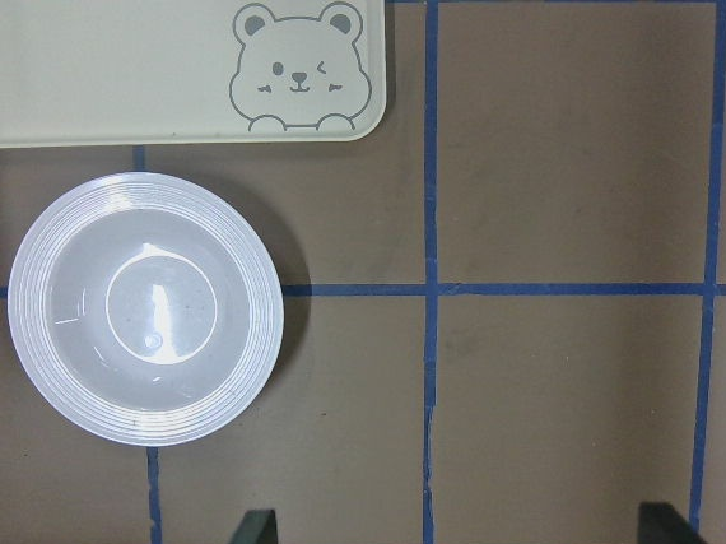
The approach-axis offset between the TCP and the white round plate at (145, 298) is 34.1 centimetres.
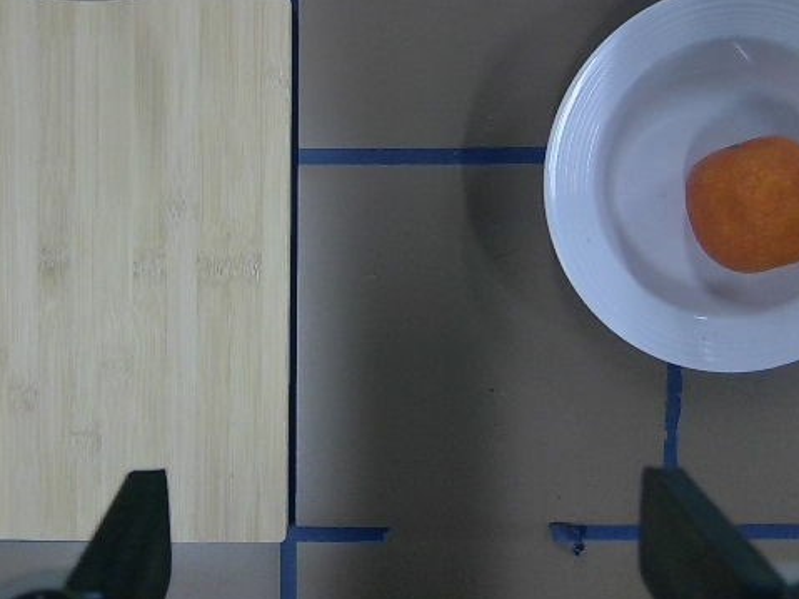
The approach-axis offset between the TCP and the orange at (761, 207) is 24.5 centimetres.
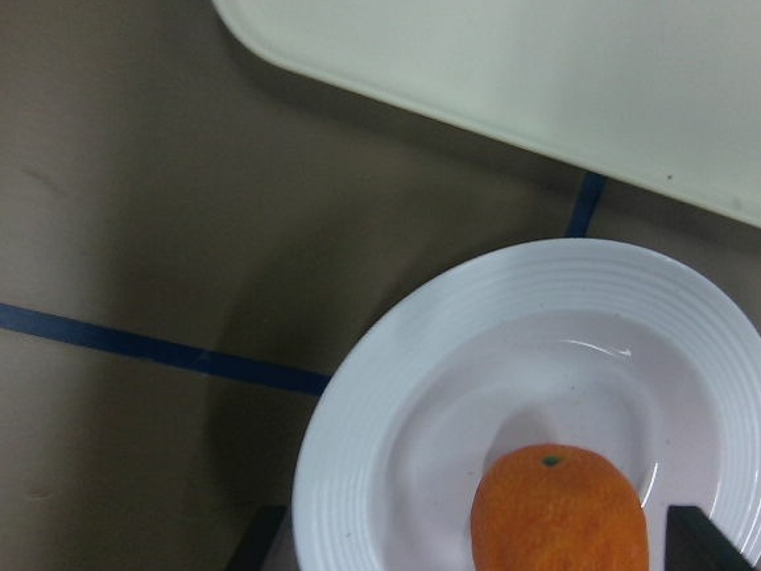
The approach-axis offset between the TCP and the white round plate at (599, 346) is 13.3 centimetres.
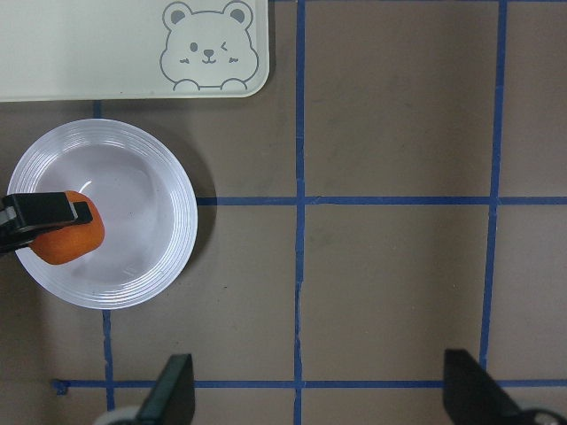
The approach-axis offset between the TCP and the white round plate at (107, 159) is 32.7 centimetres.
